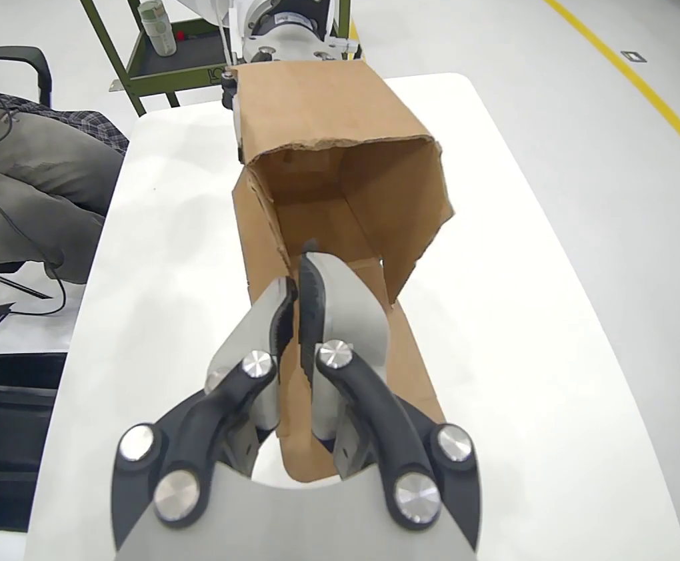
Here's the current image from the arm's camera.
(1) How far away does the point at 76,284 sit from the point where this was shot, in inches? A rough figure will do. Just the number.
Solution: 24
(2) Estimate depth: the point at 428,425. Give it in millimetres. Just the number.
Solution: 78
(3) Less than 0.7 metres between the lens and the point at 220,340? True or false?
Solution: true
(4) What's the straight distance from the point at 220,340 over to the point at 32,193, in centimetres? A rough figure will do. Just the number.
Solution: 53
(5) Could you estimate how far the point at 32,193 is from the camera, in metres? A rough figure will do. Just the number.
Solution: 0.53
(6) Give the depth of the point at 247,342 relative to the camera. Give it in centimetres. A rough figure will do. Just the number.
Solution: 9
